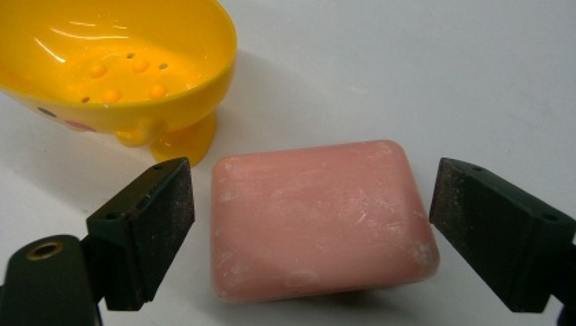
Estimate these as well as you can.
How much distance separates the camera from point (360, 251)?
About 9.4 cm.
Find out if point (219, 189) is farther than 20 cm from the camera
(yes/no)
No.
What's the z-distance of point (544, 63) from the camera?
About 17.1 cm.
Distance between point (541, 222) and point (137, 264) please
About 8.9 cm.
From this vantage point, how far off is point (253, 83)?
About 16.9 cm.
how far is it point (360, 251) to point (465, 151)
About 8.8 cm.
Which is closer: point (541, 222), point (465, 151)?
Point (541, 222).
